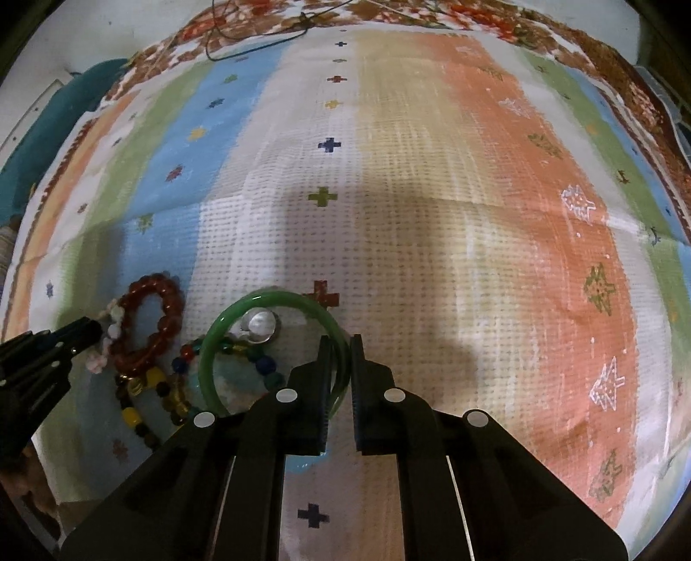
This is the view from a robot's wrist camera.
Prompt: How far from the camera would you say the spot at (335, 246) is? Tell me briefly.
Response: Approximately 5.5in.

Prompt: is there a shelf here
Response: No.

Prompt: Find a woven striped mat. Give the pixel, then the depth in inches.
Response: (432, 216), 5.6in

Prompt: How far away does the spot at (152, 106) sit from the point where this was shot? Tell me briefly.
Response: It's 10.3in away.

